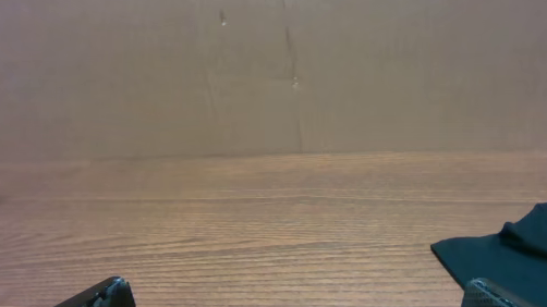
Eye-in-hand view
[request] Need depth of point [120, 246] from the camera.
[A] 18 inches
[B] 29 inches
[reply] [A] 18 inches
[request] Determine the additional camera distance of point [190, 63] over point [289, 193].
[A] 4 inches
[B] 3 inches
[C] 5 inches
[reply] [A] 4 inches
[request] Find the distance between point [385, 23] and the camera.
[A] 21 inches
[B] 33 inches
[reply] [A] 21 inches
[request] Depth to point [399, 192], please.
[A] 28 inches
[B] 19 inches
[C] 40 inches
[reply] [B] 19 inches
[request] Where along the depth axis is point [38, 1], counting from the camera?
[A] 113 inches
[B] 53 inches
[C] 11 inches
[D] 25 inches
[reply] [D] 25 inches
